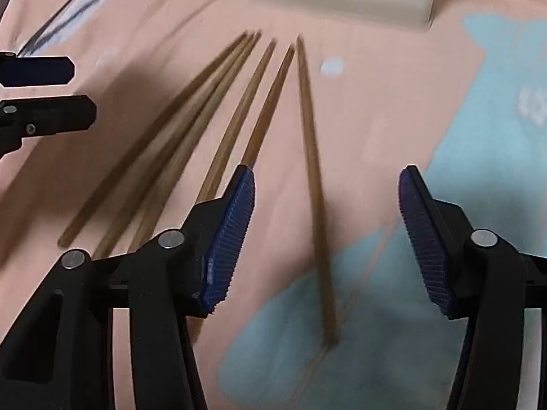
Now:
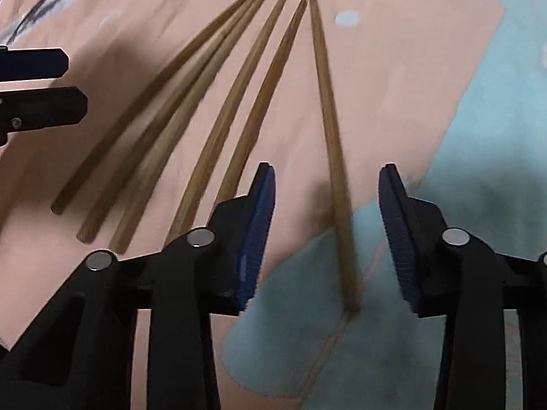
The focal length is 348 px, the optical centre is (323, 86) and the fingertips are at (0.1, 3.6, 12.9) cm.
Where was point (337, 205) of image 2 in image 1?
[319, 249]
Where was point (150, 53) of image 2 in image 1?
[146, 97]
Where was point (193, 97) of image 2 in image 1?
[187, 144]
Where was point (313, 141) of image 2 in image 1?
[298, 191]
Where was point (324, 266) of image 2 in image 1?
[307, 301]
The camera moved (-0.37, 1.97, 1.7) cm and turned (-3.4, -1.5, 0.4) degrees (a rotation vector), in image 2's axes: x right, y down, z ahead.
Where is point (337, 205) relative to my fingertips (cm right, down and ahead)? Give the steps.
In image 1: (319, 249)
Lens distortion: too large to triangulate
Estimated depth ≈ 16.0 cm
Right of the camera ≈ 0.7 cm
Down from the camera ≈ 5.7 cm
Offset = (right, down, depth) - fingertips = (0.7, 5.7, 16.0) - (0.1, 3.6, 12.9) = (0.6, 2.1, 3.1) cm
Would closing now pinch that exact spot? no
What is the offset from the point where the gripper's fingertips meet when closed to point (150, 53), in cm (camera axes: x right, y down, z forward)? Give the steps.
In image 1: (146, 97)
Lens distortion: too large to triangulate
Estimated depth ≈ 24.2 cm
Right of the camera ≈ -13.3 cm
Down from the camera ≈ -2.6 cm
Offset = (right, down, depth) - fingertips = (-13.3, -2.6, 24.2) - (0.1, 3.6, 12.9) = (-13.4, -6.2, 11.3) cm
Would closing now pinch that exact spot? no
